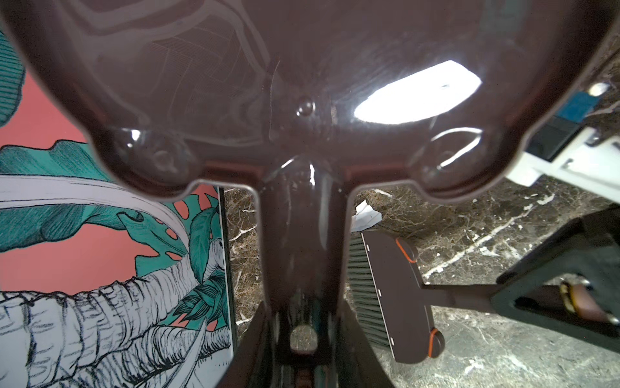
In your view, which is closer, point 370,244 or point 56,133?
point 370,244

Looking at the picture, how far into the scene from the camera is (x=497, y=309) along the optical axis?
0.181m

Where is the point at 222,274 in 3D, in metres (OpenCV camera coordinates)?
(-0.203, 0.201, 0.541)

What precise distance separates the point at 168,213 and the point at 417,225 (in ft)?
1.606

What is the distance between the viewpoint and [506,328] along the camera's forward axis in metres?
0.285

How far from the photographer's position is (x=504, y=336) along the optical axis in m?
0.284

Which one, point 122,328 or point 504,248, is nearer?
point 504,248

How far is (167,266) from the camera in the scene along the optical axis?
16.75 inches

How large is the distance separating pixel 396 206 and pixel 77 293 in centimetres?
49.2

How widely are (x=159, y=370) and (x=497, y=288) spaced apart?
0.481 meters

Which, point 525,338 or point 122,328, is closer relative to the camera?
point 525,338

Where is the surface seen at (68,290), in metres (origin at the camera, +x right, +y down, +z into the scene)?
(-0.318, 0.130, 0.294)

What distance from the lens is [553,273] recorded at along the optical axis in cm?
15.4

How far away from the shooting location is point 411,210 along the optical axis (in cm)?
36.7

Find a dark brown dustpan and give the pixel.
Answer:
(302, 83)

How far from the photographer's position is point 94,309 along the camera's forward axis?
31.1 cm

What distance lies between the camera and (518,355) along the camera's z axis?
275mm

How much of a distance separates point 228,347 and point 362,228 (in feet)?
1.298
